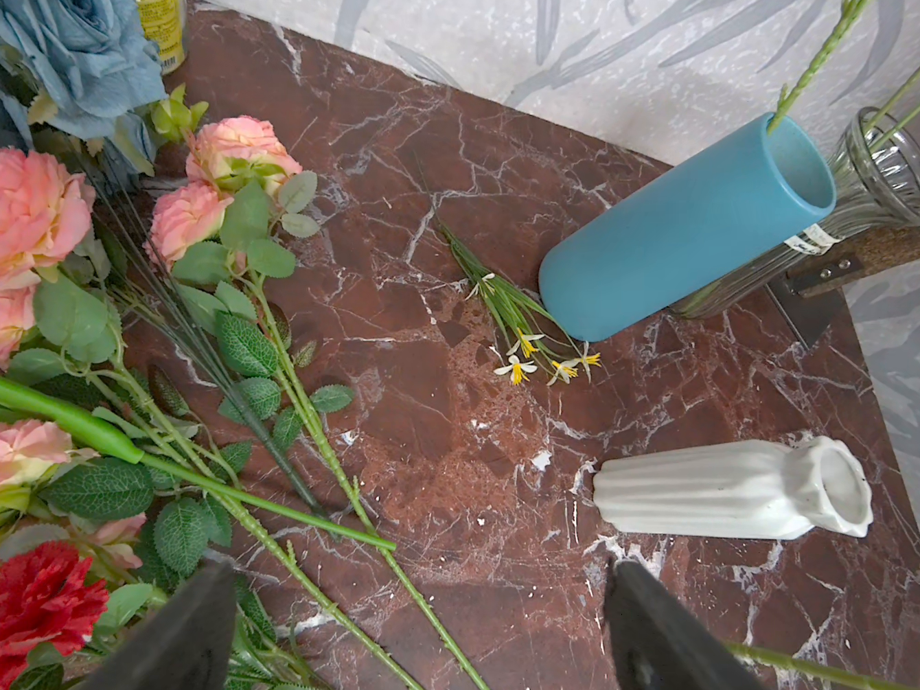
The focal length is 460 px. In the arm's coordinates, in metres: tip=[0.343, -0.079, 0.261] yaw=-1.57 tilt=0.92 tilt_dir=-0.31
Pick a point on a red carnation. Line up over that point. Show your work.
Red carnation: pixel (29, 602)
Going straight down, the gripper lands at: (281, 548)
Error right in the image ≈ -0.107 m
Error up in the image ≈ -0.016 m
Image right, in the arm's axes = (cos(yaw), sin(yaw)) = (cos(-1.57), sin(-1.57)) = (0.001, -1.000)
Image up, in the arm's axes = (-sin(yaw), cos(yaw)) = (1.000, 0.001)
Move = error right * image right + error up * image up = -0.107 * (0.001, -1.000) + (-0.016) * (1.000, 0.001) = (-0.016, 0.107) m
Goal = tip + move = (0.343, -0.079) + (-0.016, 0.107) = (0.327, 0.028) m
Distance to move = sqrt((-0.016)^2 + 0.107^2) = 0.108 m
Lined up before the move (within 0.02 m)? 0.108 >= 0.02, so no
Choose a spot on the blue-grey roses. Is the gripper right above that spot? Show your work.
Blue-grey roses: pixel (49, 9)
Going straight down, the gripper lands at: (281, 548)
Error right in the image ≈ -0.147 m
Error up in the image ≈ 0.221 m
Image right, in the arm's axes = (cos(yaw), sin(yaw)) = (cos(-1.57), sin(-1.57)) = (0.001, -1.000)
Image up, in the arm's axes = (-sin(yaw), cos(yaw)) = (1.000, 0.001)
Move = error right * image right + error up * image up = -0.147 * (0.001, -1.000) + 0.221 * (1.000, 0.001) = (0.221, 0.147) m
Goal = tip + move = (0.343, -0.079) + (0.221, 0.147) = (0.564, 0.068) m
Distance to move = sqrt(0.221^2 + 0.147^2) = 0.265 m
Lined up (within 0.02 m)? 0.265 >= 0.02, so no
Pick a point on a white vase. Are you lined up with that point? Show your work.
White vase: pixel (728, 487)
Going straight down, the gripper lands at: (281, 548)
Error right in the image ≈ 0.266 m
Error up in the image ≈ 0.035 m
Image right, in the arm's axes = (cos(yaw), sin(yaw)) = (cos(-1.57), sin(-1.57)) = (0.001, -1.000)
Image up, in the arm's axes = (-sin(yaw), cos(yaw)) = (1.000, 0.001)
Move = error right * image right + error up * image up = 0.266 * (0.001, -1.000) + 0.035 * (1.000, 0.001) = (0.035, -0.266) m
Goal = tip + move = (0.343, -0.079) + (0.035, -0.266) = (0.378, -0.345) m
Distance to move = sqrt(0.035^2 + (-0.266)^2) = 0.268 m
Lined up (within 0.02 m)? 0.268 >= 0.02, so no
